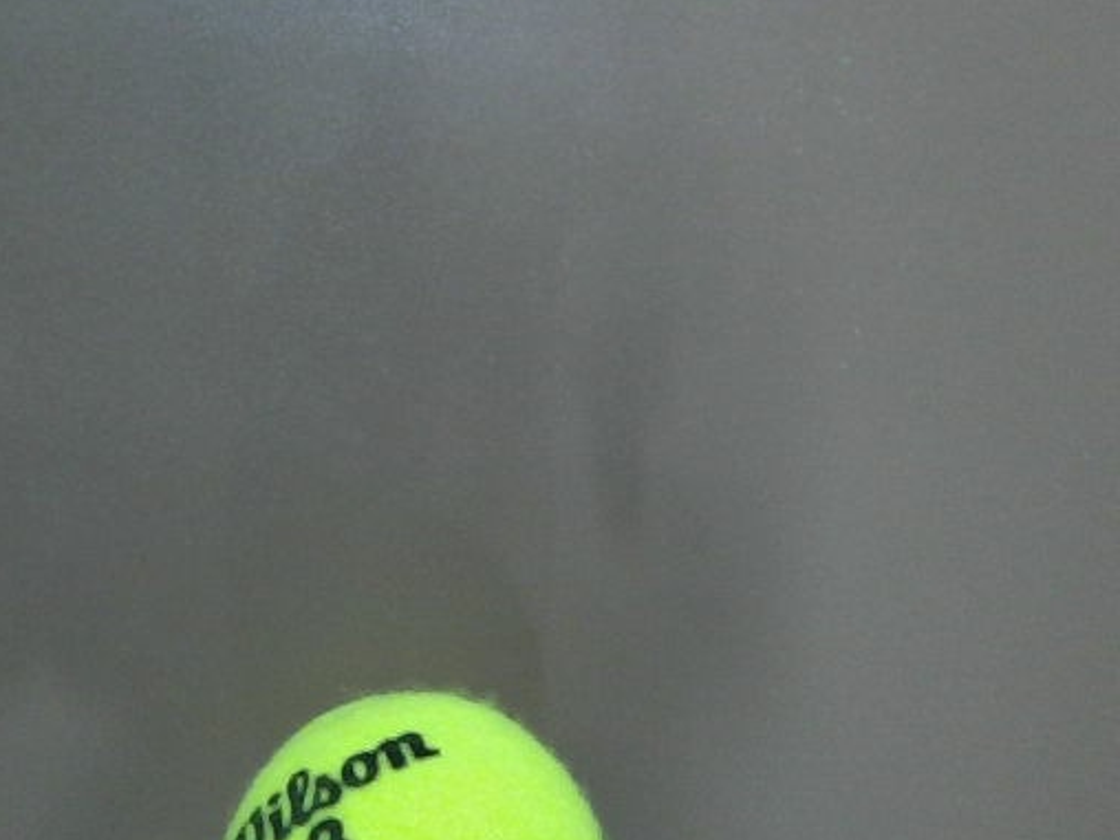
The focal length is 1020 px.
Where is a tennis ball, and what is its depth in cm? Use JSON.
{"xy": [411, 812], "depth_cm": 15.7}
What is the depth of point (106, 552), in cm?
21.1
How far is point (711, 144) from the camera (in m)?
0.230
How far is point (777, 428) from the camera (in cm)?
23.1
